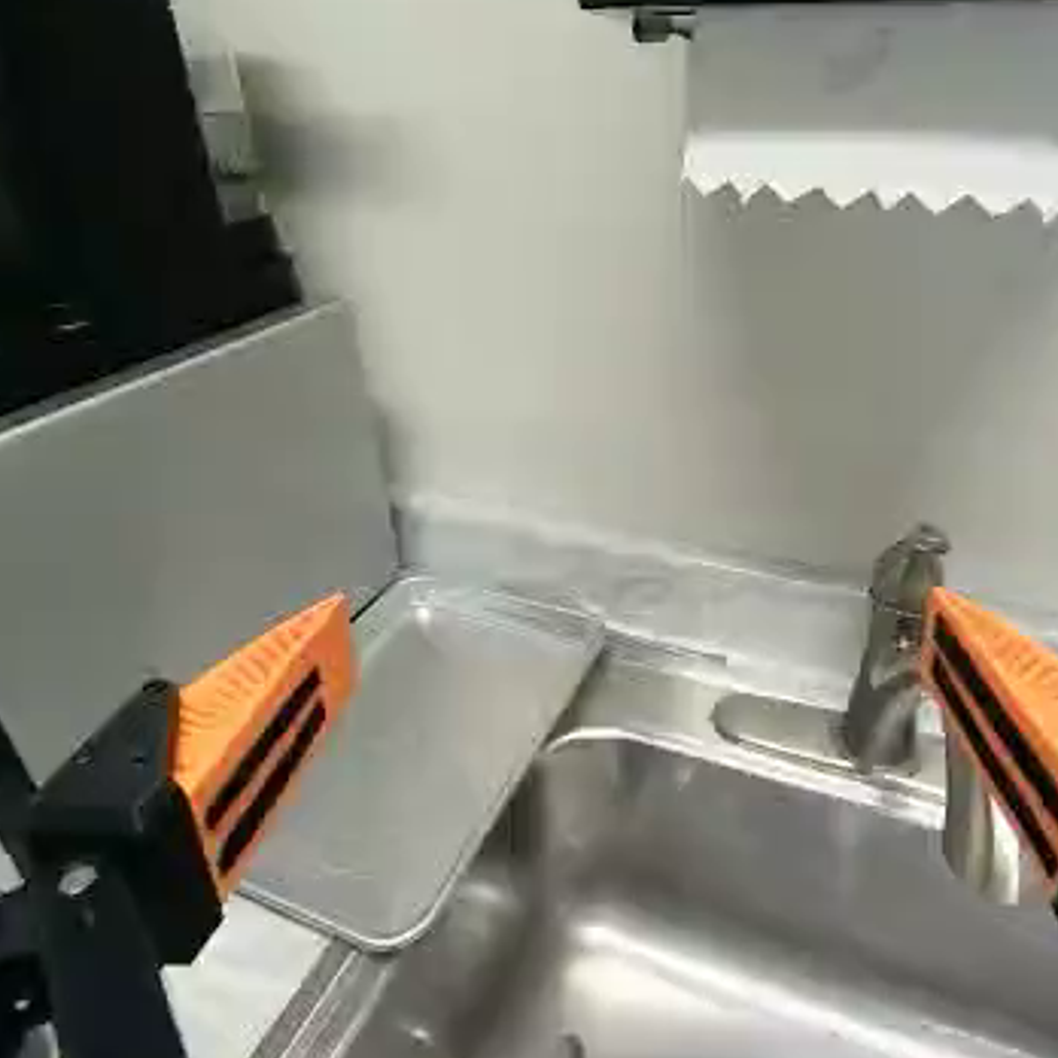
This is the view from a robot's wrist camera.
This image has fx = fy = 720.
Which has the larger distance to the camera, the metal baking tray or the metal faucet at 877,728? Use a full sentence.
Between the metal baking tray and the metal faucet at 877,728, the object deeper in the scene is the metal baking tray.
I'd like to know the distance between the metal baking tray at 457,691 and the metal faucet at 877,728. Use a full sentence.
A string stretched from the metal baking tray at 457,691 to the metal faucet at 877,728 would measure 0.356 m.
